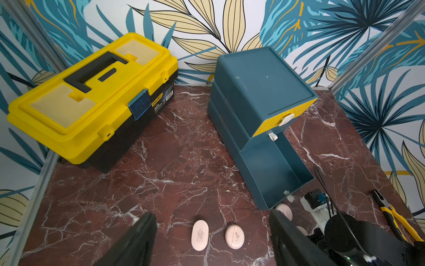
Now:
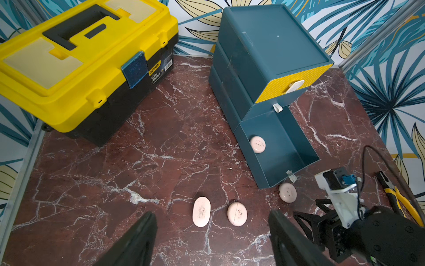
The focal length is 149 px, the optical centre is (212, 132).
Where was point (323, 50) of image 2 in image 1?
[304, 83]
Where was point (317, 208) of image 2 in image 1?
[313, 229]
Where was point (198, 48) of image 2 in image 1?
[197, 78]
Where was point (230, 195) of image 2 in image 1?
[227, 218]
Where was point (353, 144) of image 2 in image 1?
[346, 163]
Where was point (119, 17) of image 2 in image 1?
[127, 61]
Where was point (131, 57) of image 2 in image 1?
[137, 94]
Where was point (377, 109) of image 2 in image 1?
[367, 127]
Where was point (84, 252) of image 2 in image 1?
out of view
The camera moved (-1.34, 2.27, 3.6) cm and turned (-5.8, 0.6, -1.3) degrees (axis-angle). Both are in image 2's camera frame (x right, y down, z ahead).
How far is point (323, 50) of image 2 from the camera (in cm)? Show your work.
In image 1: (304, 83)
Lens distortion: small, but non-square pixels can throw off triangulation
Depth by eye ≈ 34.1 cm
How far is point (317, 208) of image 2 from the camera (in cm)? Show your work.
In image 1: (313, 229)
Lens distortion: small, but non-square pixels can throw off triangulation
Depth by eye ≈ 42.6 cm
